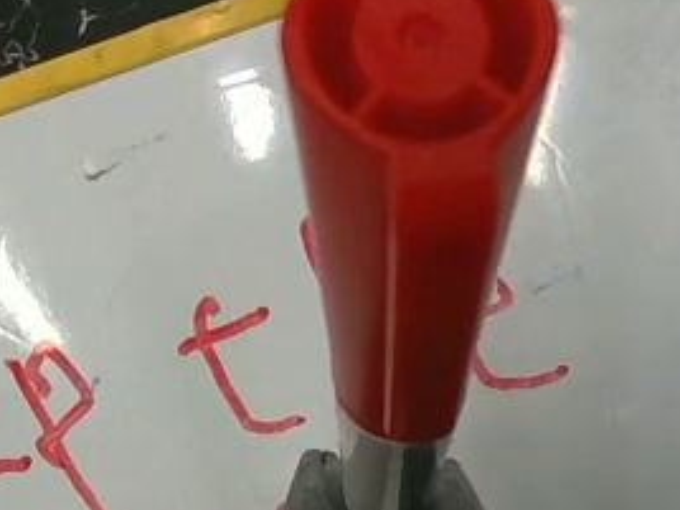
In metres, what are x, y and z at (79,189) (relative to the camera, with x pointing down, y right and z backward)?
(-0.011, -0.045, -0.180)

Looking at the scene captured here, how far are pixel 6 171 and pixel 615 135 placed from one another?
10.7cm

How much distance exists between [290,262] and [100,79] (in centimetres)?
4.5

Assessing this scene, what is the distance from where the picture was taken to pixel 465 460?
188 millimetres

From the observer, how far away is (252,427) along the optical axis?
0.188 m

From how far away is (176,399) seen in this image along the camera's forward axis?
0.187 meters

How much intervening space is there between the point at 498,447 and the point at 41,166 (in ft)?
0.321

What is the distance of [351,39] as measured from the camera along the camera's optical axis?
0.052 meters

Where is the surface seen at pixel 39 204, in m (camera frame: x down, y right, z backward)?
(-0.009, -0.053, -0.181)

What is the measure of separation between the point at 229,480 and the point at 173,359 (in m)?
0.026

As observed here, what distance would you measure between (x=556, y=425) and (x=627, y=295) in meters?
0.028

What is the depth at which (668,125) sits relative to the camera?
0.177 metres

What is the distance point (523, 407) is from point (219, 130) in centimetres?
7.6

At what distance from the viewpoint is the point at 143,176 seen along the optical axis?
0.590ft

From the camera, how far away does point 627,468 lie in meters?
0.188

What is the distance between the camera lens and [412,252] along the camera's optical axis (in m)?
0.057

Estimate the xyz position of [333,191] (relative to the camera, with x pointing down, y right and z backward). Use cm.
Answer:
(-0.3, 0.0, -5.6)

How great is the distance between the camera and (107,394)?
0.187 meters
